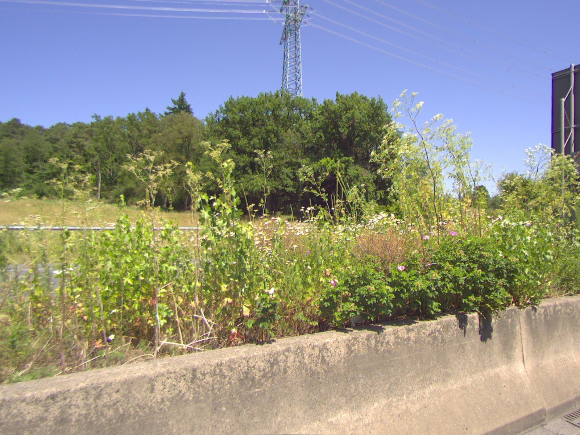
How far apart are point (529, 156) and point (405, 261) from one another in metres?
3.34

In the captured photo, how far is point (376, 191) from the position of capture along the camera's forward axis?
161 feet

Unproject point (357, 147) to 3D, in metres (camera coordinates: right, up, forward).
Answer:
(11.01, 11.00, 58.58)

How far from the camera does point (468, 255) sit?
9.30 feet

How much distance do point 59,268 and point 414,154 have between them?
3241mm

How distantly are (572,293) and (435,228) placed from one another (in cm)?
173

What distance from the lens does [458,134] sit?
308 cm

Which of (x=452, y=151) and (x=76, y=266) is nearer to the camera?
(x=76, y=266)

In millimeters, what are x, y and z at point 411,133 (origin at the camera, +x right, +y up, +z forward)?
(1057, 700, 3103)

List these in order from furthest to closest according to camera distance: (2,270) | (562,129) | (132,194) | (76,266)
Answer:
(132,194) → (562,129) → (76,266) → (2,270)

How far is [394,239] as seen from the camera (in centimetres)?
281

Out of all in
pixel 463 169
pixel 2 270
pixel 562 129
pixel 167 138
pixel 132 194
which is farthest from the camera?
pixel 132 194

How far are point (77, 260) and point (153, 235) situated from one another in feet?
2.32

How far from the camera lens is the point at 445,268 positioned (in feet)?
9.13

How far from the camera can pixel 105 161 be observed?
79.8 meters

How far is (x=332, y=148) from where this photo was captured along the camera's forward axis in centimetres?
5260

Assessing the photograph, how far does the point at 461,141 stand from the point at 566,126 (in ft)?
15.6

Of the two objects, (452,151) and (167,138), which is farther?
(167,138)

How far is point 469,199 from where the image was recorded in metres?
3.37

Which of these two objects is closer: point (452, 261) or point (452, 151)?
point (452, 261)

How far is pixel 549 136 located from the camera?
659cm

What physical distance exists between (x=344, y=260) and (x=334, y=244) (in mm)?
193

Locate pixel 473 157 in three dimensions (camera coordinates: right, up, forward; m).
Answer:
(1.58, 0.50, 3.07)
